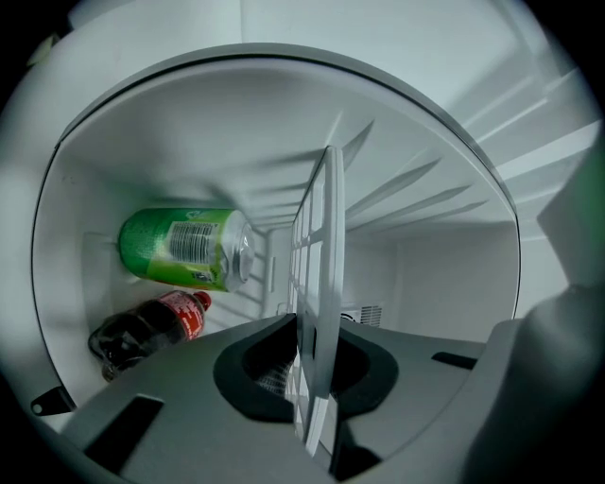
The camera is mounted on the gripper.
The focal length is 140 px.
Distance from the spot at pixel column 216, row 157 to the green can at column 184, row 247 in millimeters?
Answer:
55
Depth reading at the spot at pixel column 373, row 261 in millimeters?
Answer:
246
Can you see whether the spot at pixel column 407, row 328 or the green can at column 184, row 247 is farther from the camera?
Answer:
spot at pixel column 407, row 328
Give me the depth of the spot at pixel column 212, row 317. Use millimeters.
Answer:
192
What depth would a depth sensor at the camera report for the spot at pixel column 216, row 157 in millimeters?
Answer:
58
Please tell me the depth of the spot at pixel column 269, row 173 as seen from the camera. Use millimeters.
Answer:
76
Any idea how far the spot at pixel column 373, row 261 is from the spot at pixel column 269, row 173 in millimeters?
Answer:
239
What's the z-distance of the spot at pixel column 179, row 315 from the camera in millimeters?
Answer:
93
